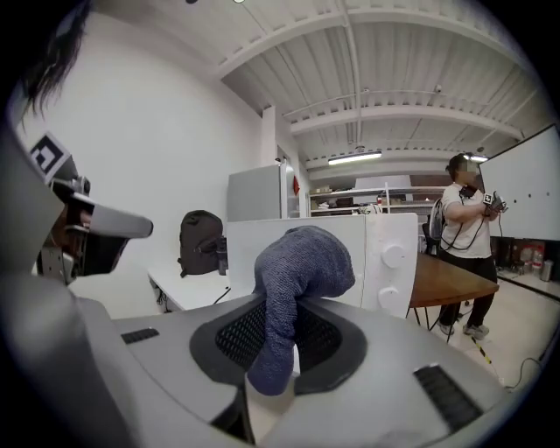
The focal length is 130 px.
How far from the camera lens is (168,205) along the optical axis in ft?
2.435

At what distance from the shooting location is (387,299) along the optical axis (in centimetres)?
17.9

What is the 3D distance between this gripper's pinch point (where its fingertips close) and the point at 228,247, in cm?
30.8

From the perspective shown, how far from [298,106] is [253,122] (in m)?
0.860

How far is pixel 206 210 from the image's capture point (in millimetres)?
1023

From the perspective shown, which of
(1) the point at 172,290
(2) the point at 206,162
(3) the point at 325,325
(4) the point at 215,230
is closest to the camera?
(3) the point at 325,325

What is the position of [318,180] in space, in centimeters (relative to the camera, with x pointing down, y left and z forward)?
(-135.9, -115.4, 389.6)

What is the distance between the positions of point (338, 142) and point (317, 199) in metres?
1.565

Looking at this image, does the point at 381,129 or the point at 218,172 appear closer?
the point at 218,172

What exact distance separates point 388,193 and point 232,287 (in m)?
3.895

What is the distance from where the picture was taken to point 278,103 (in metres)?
1.661

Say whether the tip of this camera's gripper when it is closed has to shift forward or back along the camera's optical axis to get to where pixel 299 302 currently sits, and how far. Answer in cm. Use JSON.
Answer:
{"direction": "back", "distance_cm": 2.2}

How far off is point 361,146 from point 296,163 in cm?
140.3

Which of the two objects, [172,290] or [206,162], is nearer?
[172,290]

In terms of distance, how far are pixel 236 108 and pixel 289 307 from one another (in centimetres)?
198.6

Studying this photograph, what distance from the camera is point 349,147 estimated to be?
9.330 feet

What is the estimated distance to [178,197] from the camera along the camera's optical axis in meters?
0.809

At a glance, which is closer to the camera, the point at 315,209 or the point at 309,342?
the point at 309,342

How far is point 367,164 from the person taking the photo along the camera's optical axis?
3164 millimetres

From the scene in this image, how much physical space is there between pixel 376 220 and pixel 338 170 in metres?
3.967

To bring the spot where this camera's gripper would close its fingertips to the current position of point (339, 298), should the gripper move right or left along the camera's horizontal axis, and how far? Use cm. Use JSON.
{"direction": "right", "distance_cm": 12.0}

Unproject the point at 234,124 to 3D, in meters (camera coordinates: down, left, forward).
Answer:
(-1.154, 0.540, 1.264)

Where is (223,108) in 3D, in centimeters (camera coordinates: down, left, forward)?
(-126.4, 63.5, 109.7)

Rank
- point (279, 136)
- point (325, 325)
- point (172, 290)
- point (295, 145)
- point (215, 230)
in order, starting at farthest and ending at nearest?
1. point (295, 145)
2. point (279, 136)
3. point (215, 230)
4. point (172, 290)
5. point (325, 325)

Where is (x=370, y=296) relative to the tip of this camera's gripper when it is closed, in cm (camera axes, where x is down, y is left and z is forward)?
(7.8, -16.9, 9.0)

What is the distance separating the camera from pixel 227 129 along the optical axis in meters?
1.170

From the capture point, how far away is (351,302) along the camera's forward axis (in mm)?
214
